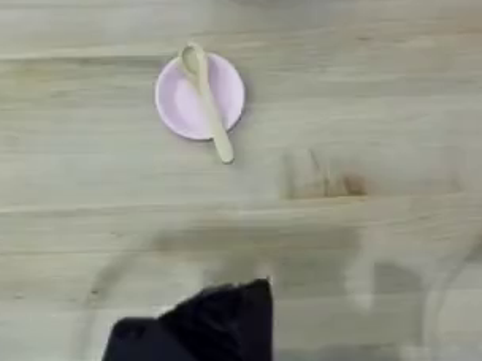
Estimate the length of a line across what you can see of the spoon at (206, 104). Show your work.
True size ≈ 10.9 cm
Edge pixels: (189, 43), (222, 162)
Apparent size = √((222 − 189)² + (162 − 43)²) = 123 px
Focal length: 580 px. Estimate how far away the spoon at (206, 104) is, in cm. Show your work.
Depth = focal length × true size ÷ apparent size = 580 × 10.9 ÷ 123 = 51.4 cm
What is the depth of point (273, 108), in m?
0.53
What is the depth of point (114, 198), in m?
0.52
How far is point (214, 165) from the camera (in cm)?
52.4
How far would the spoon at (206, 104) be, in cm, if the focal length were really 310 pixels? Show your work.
Depth = focal length × true size ÷ apparent size = 310 × 10.9 ÷ 123 = 27.5 cm
